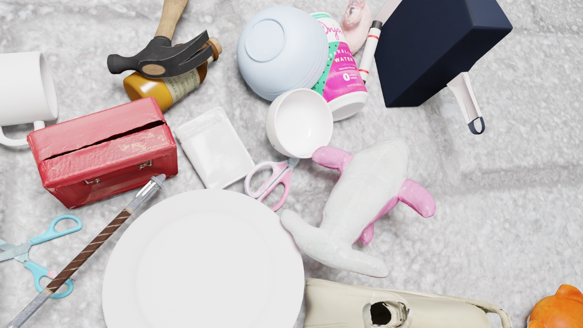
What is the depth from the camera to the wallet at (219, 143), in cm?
62.6
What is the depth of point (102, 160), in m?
0.49
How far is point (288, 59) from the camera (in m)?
0.60
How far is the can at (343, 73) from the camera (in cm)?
69.3
